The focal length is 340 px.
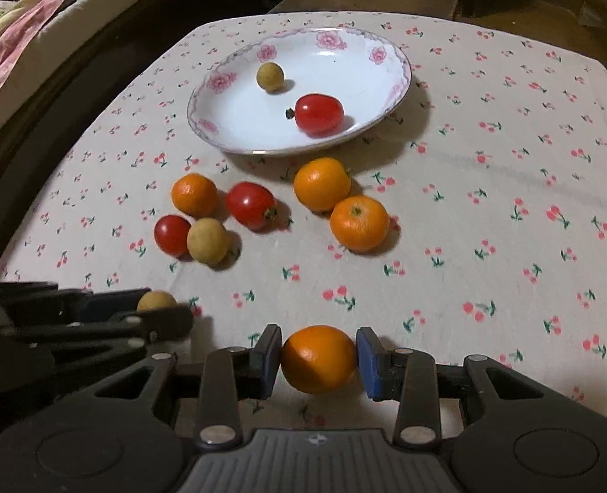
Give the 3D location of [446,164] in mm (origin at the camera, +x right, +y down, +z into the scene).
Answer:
(99, -58, 218)

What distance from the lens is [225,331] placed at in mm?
197

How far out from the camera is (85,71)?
0.356 metres

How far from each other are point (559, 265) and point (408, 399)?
167mm

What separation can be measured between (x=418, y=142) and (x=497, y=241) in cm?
9.5

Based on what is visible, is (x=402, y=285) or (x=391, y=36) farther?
(x=391, y=36)

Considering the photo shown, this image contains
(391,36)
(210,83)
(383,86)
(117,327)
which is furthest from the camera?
(391,36)

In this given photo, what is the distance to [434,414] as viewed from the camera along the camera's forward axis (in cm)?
6.1

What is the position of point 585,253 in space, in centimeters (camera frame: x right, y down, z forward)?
(18.0, 0.4, 16.3)

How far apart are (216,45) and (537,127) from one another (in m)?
0.391

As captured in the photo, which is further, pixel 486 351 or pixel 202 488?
pixel 486 351

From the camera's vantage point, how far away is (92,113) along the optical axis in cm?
38.6

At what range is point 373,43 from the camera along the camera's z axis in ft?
0.868

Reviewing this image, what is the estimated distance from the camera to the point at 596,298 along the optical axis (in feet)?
0.487

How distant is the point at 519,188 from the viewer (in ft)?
0.644

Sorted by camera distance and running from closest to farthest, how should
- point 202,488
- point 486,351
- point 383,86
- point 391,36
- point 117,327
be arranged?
point 202,488, point 117,327, point 486,351, point 383,86, point 391,36

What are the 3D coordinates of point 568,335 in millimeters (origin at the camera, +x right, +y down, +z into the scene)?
(151, 50, 146)

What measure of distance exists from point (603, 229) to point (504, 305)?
0.334 ft

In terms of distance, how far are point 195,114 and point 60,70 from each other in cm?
28.2

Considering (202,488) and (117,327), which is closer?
(202,488)

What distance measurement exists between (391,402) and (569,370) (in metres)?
0.105

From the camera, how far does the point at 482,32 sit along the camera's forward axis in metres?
0.282

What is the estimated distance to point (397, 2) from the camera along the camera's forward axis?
15.35 inches
